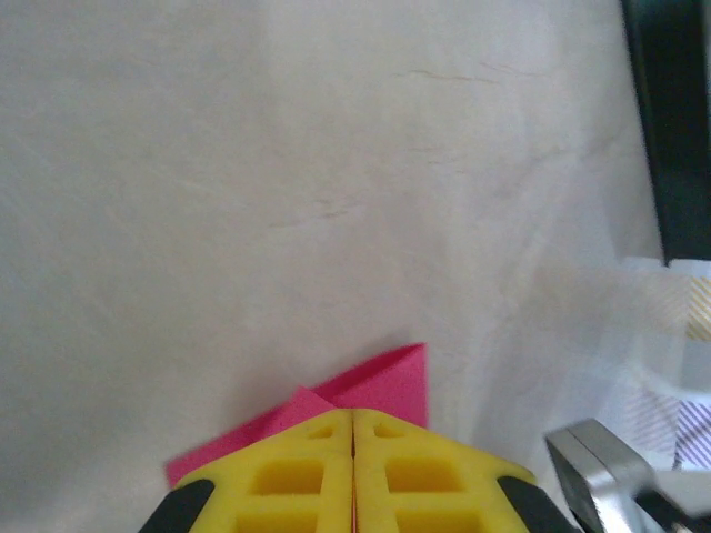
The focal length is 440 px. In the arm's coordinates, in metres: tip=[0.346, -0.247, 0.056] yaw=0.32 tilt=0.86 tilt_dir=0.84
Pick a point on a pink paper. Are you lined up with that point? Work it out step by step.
Pink paper: pixel (389, 383)
Going straight down, the gripper lands at: (255, 390)
Gap right in the image ~ 0.049 m
Gap up in the image ~ -0.009 m
Image right, in the arm's axes = (cos(yaw), sin(yaw)) = (cos(0.32), sin(0.32)) = (0.949, 0.315)
Image up, in the arm's axes = (-sin(yaw), cos(yaw)) = (-0.315, 0.949)
Move = gap right * image right + gap up * image up = 0.049 * (0.949, 0.315) + (-0.009) * (-0.315, 0.949) = (0.049, 0.007) m
New position = tip + move = (0.346, -0.247) + (0.049, 0.007) = (0.395, -0.240) m
Length of the move = sqrt(0.049**2 + 0.007**2) = 0.049 m
Lined up (within 0.02 m)? 0.049 >= 0.02, so no
